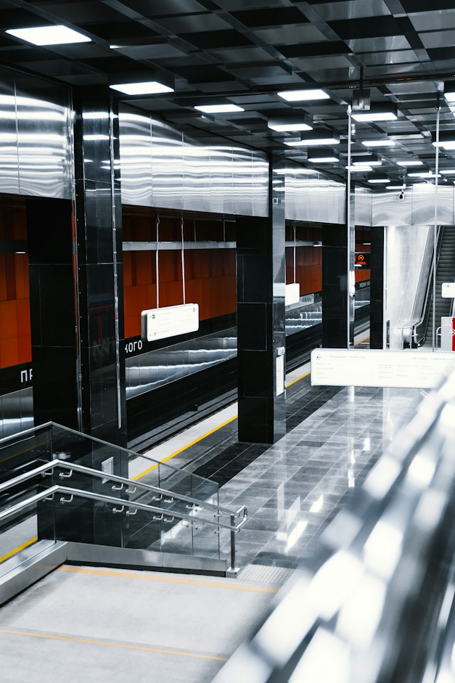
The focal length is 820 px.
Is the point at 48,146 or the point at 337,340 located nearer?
the point at 48,146

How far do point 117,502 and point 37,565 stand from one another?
1.20 metres

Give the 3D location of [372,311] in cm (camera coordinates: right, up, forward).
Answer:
(383, 81, 2170)

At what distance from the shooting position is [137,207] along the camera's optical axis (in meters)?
12.2

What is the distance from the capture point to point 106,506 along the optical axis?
24.3 ft

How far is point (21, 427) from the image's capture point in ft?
45.0

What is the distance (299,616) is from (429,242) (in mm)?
25748

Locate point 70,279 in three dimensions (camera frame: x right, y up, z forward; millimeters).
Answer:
(-1432, 568, 7437)

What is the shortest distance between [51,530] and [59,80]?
3.90m

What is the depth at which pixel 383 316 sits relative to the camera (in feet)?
71.4

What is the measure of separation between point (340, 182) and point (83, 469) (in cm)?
1200

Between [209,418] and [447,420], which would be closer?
[447,420]

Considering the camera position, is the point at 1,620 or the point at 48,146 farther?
the point at 48,146

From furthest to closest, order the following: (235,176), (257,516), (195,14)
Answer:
1. (235,176)
2. (257,516)
3. (195,14)

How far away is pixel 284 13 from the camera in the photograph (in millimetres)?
5504

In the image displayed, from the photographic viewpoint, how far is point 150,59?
6.62m

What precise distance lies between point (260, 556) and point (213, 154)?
17.3 feet

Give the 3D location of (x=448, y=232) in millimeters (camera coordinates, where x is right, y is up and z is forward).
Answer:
(6916, 3416, 25716)

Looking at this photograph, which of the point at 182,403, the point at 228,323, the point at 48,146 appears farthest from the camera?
the point at 228,323

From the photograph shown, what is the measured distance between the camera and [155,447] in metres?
14.3

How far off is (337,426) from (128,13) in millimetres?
10201

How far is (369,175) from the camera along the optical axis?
57.2ft

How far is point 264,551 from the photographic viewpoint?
862 cm
